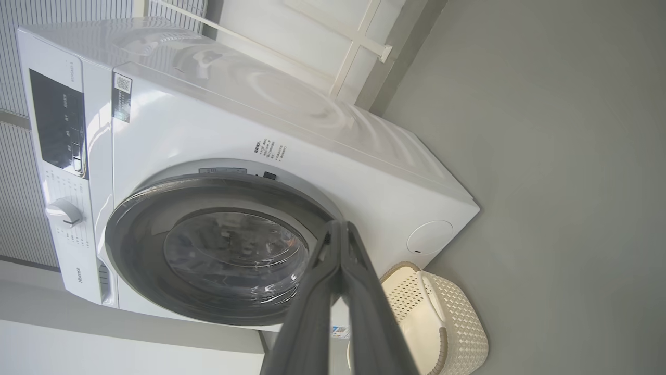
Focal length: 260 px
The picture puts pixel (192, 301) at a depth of 600 mm.
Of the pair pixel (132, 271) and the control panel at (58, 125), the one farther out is pixel (132, 271).
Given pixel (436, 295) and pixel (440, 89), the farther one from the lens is pixel (440, 89).
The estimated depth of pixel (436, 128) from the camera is 816 mm.
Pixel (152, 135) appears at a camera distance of 406 mm.
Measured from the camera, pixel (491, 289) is 503 mm away.
